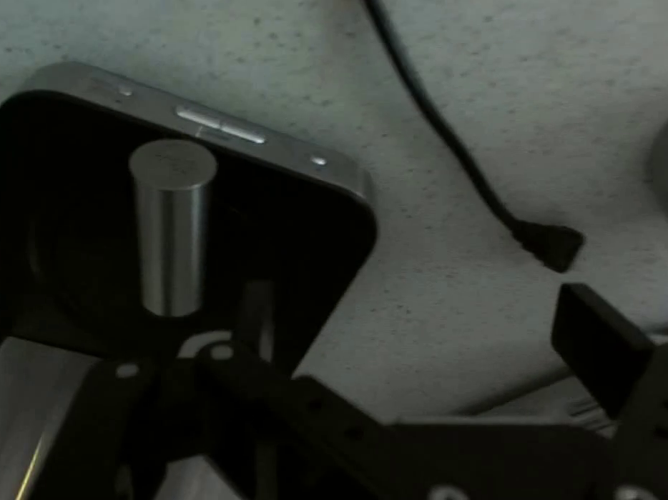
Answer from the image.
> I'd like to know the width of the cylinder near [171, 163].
2.8 cm
